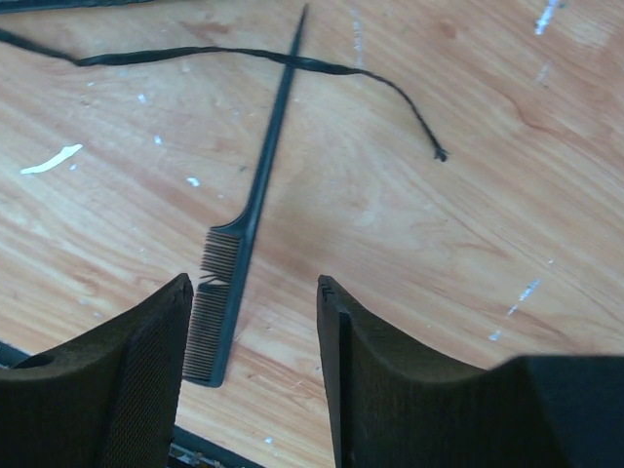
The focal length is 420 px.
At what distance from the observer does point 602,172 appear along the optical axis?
0.229 m

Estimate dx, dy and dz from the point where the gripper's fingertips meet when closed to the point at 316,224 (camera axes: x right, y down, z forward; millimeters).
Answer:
(22, -23, 73)

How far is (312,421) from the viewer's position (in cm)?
25.6

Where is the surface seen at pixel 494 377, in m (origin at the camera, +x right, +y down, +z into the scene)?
(0.016, 0.013, 0.039)

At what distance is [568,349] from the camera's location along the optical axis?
10.19 inches

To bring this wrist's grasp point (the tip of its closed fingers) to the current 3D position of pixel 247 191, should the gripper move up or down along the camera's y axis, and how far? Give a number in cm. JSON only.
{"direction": "up", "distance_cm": 4.0}

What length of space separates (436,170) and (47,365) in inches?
7.67

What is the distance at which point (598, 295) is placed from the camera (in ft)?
0.821

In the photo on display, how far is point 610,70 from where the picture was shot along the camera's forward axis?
0.703 ft

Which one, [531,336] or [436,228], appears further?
[531,336]

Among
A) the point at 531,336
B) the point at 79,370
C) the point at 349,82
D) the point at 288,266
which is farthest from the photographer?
the point at 531,336

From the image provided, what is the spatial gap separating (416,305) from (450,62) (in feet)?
0.416

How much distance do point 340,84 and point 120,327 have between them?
0.156 metres

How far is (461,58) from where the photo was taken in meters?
0.205

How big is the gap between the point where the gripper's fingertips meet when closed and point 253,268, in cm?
7.7

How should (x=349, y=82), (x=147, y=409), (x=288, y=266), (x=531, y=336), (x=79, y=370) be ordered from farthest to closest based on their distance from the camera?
(x=531, y=336), (x=288, y=266), (x=349, y=82), (x=147, y=409), (x=79, y=370)

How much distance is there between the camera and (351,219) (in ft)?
0.730

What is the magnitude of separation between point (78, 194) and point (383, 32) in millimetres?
170

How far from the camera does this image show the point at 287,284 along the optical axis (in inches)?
9.02

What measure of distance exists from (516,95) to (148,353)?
206 millimetres

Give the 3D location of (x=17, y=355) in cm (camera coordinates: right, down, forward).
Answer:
(-18.1, 7.5, 23.9)

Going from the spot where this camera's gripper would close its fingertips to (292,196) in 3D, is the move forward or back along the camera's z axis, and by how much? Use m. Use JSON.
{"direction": "forward", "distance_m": 0.068}

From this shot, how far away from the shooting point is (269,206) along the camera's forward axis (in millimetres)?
216

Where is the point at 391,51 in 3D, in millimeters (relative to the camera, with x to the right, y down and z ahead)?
(37, -86, 201)

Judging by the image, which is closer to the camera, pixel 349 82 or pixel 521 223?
pixel 349 82

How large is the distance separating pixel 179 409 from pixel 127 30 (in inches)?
8.20

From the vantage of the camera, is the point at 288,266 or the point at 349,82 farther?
the point at 288,266
